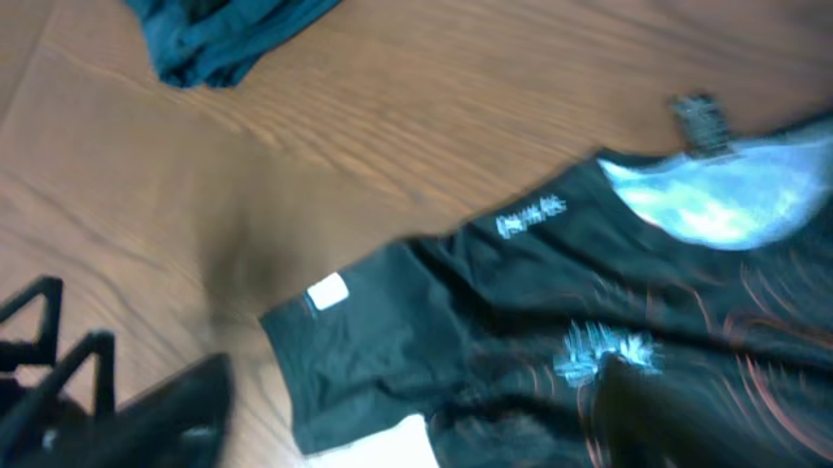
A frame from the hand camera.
Prompt: Estimate the camera's range to the white label at pixel [328, 291].
a. 415 mm b. 1469 mm c. 781 mm
Response: a

Prompt: how much left or right till im lined up with the white label at pixel [328, 291]
a. 84 mm to the right b. 84 mm to the left
Response: b

